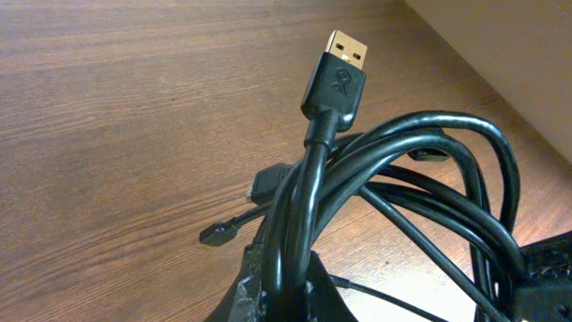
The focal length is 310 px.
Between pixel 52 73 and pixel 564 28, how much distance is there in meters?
0.901

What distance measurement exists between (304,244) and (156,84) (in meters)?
0.412

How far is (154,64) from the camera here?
1.452ft

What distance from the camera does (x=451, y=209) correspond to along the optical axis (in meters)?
0.122

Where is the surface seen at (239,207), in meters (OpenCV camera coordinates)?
(-0.055, 0.054, 0.364)

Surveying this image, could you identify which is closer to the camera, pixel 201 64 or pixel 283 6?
pixel 201 64

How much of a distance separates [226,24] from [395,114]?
1.125 ft

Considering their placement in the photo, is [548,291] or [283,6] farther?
[283,6]

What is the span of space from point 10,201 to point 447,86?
74.7cm

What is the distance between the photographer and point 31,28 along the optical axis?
1.353 feet

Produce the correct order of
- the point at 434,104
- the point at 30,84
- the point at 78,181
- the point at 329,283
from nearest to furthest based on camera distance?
the point at 329,283
the point at 78,181
the point at 30,84
the point at 434,104

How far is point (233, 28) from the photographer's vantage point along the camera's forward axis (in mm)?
541

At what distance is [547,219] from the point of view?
0.520m

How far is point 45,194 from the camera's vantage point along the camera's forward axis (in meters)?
0.309

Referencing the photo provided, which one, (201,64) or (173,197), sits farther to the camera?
(201,64)

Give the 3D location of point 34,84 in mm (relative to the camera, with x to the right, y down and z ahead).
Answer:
(-306, -94, 370)

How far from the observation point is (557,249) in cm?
12.3

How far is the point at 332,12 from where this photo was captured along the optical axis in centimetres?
67.8

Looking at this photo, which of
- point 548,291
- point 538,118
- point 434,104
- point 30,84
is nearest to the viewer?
point 548,291

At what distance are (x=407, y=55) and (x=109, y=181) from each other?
634 millimetres

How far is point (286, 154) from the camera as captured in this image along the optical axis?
426mm

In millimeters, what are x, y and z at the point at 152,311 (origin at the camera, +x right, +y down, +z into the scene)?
(-124, 139, 283)

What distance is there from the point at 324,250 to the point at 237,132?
193 millimetres
